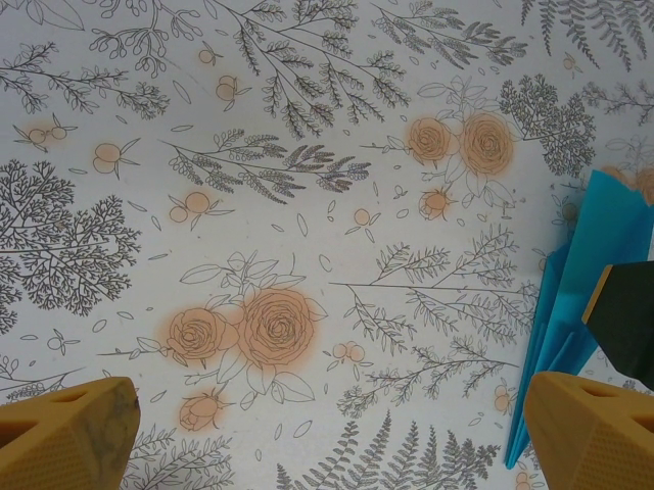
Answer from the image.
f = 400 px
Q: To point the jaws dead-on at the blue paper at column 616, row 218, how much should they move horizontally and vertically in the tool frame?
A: Right: 0.185 meters, down: 0.023 meters
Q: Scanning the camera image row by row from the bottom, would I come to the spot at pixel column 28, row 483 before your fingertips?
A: Yes
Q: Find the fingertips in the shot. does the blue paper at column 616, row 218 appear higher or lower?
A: Higher
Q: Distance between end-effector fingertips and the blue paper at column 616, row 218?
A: Approximately 0.253 meters
